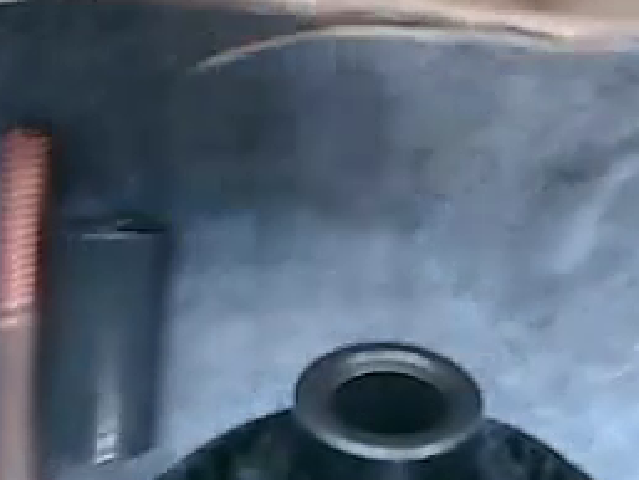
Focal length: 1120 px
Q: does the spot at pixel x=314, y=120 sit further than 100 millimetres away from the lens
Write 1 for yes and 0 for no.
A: 1
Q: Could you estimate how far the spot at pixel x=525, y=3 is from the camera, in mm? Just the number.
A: 164
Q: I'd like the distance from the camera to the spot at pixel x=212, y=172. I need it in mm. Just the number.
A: 179
